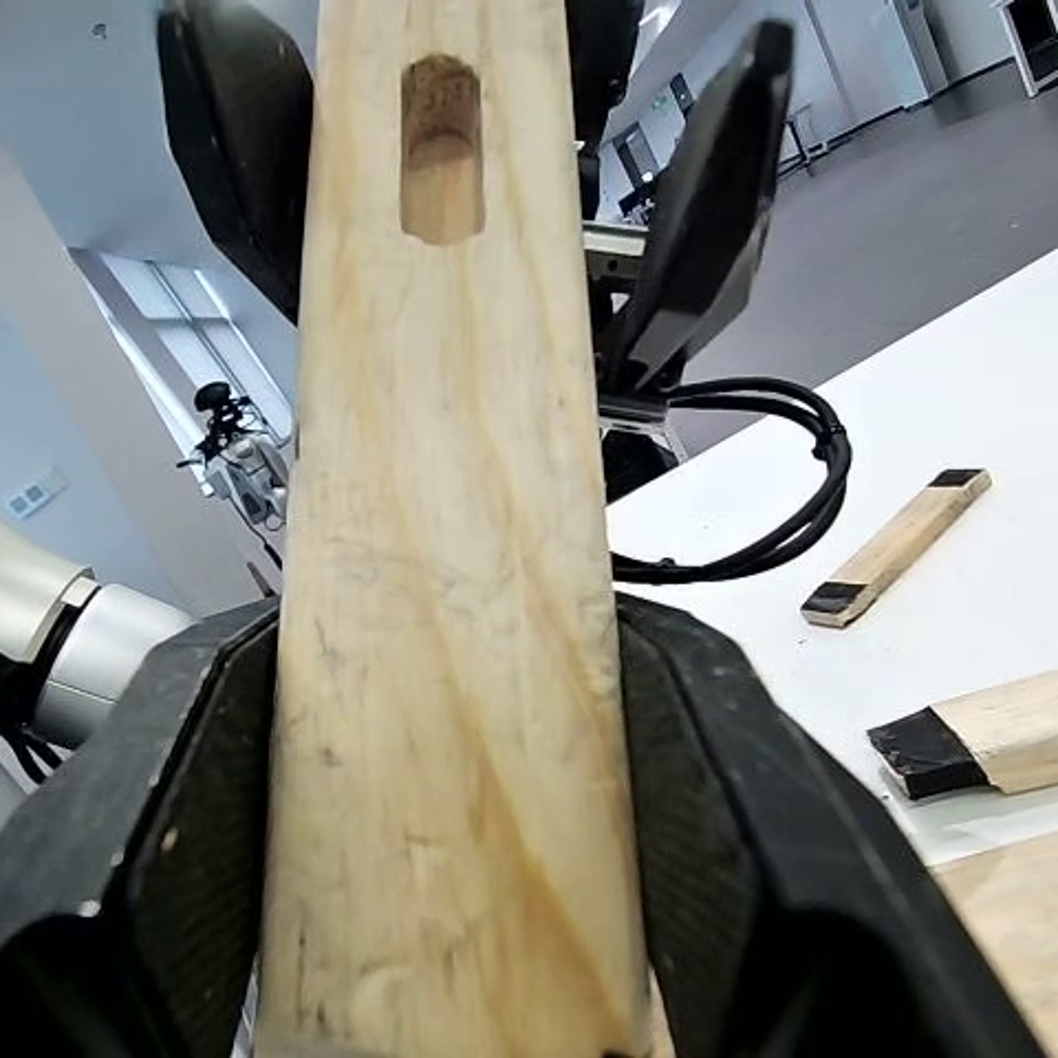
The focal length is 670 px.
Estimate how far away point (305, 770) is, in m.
0.072
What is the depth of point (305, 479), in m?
0.084
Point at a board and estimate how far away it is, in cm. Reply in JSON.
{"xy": [450, 904], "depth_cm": 6.7}
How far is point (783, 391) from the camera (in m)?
0.211
